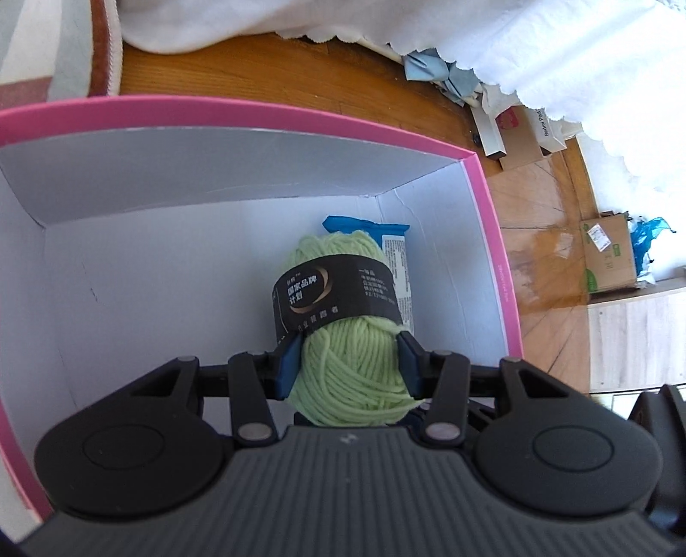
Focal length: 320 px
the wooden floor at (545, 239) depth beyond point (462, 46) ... 0.435 meters
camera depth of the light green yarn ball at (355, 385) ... 0.135 meters
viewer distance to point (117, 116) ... 0.073 meters
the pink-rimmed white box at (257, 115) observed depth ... 0.107 meters
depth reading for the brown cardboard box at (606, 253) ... 1.136 meters
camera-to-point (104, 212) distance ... 0.142 meters
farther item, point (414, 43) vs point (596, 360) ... point (596, 360)
